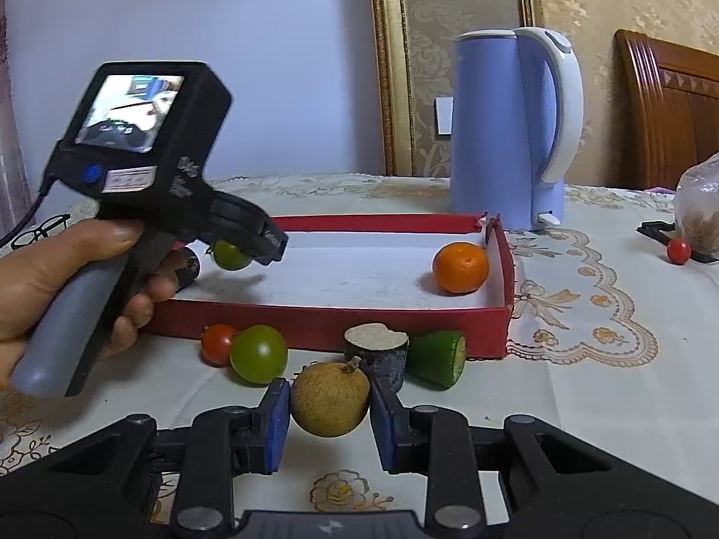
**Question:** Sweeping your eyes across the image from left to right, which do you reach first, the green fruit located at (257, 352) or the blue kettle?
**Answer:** the green fruit

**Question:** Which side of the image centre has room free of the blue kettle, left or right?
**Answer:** left

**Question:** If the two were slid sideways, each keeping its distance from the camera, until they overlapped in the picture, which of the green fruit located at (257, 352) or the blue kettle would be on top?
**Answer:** the green fruit

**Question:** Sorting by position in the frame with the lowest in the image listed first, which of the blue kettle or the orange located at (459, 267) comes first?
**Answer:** the orange

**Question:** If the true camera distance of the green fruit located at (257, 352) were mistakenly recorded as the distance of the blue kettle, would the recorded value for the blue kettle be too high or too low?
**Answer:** too low

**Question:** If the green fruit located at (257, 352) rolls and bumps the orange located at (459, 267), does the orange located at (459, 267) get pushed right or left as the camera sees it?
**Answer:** right

